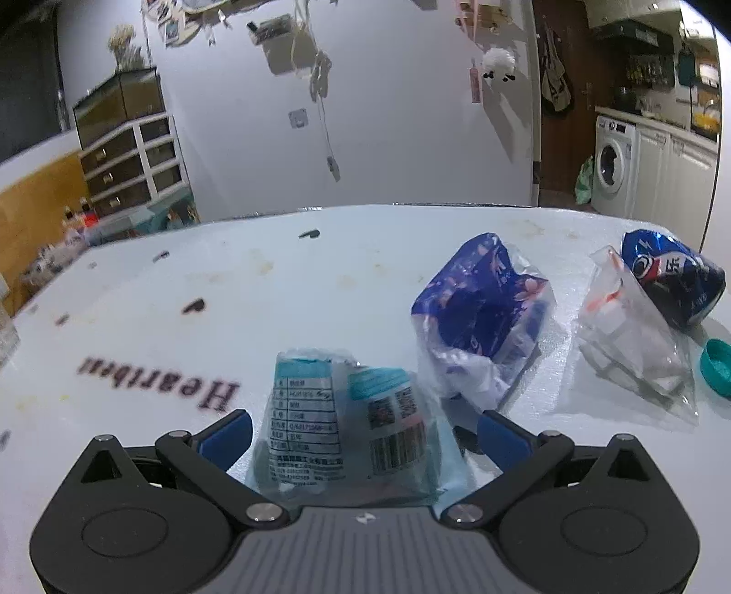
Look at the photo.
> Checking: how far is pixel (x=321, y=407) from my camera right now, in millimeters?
114 mm
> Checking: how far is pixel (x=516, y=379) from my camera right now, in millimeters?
197 mm
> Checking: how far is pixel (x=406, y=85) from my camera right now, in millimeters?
726 mm
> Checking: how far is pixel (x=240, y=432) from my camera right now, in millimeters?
123 mm
